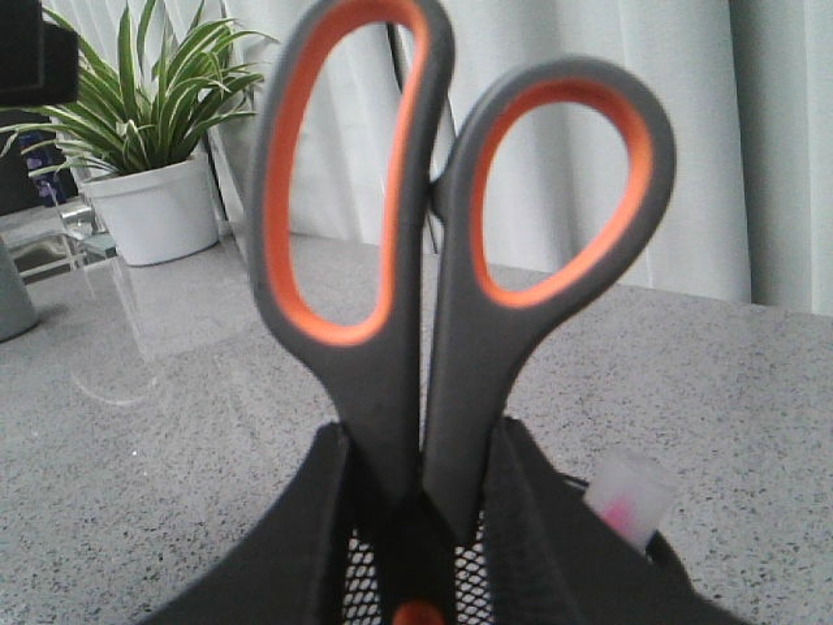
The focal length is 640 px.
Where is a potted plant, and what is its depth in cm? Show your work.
Location: (137, 123)
Opposite edges: (93, 202), (237, 30)
Size in the image = sqrt((237 - 93)^2 + (202 - 30)^2) = 224 px
True size: about 31.7 cm
Distance from the camera = focal length * true size / size in the image = 640 * 31.7 / 224 = 90.6 cm
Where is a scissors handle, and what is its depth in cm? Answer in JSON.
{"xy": [366, 361], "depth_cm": 10.6}
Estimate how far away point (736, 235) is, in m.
0.451
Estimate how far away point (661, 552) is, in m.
0.245
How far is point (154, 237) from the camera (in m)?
0.913
